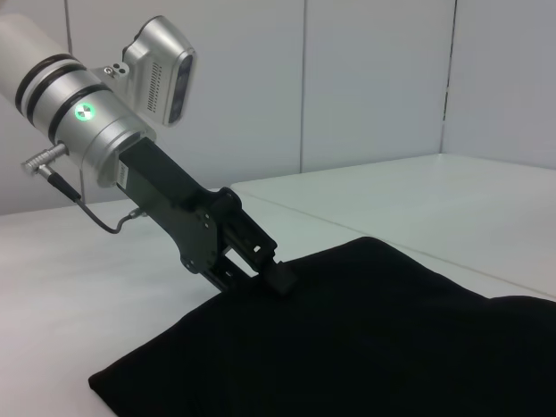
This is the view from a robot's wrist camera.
Query: Distance from camera: which is greater, pixel 422,262 or pixel 406,229?
Result: pixel 406,229
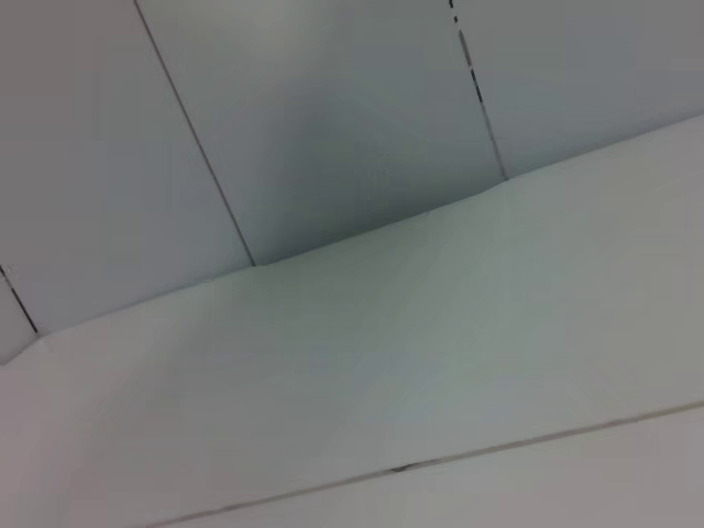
Query: Distance from camera: which is greater, pixel 165,124 or pixel 499,400?
Result: pixel 165,124
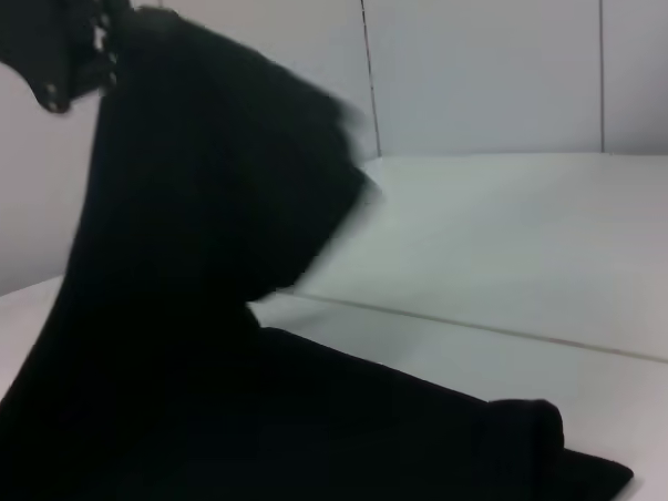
Query: Distance from camera: which is greater, pixel 316,463 or pixel 608,238?
Result: pixel 608,238
